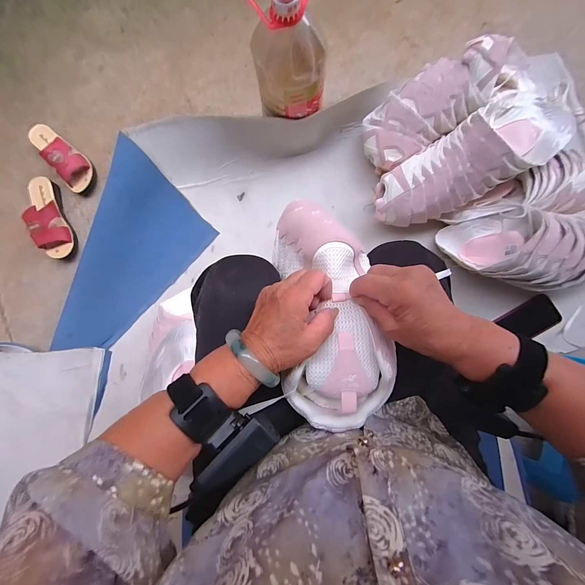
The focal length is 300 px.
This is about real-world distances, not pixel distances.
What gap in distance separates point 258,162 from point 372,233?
0.36 metres

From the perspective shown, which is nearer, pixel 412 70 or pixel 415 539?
pixel 415 539

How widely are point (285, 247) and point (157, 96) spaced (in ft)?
2.45

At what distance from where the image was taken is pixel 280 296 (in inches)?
10.41

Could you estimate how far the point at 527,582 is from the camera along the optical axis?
6.02 inches

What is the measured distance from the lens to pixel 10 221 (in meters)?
0.78

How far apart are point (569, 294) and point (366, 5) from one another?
3.108ft

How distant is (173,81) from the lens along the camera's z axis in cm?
81.8

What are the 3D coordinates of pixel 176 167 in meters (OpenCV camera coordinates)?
(-0.301, -0.325, 0.769)

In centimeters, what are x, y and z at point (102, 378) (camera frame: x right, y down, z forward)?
(-49.6, 22.5, 76.8)

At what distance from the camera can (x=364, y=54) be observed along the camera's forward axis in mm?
808

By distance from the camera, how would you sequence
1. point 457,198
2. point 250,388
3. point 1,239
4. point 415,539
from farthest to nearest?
point 1,239
point 457,198
point 250,388
point 415,539

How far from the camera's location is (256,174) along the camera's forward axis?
2.589ft

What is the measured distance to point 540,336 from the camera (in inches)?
30.50

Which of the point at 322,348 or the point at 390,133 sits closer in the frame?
the point at 322,348

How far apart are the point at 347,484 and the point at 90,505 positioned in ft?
0.55

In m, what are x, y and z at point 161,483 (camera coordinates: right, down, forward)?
(-0.096, 0.141, 0.217)

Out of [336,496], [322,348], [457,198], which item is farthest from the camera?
[457,198]

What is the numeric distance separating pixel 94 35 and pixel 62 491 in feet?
3.69

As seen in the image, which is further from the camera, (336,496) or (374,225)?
(374,225)

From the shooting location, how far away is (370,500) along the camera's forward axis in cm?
19.3

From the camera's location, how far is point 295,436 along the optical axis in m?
0.32

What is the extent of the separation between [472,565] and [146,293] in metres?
0.81
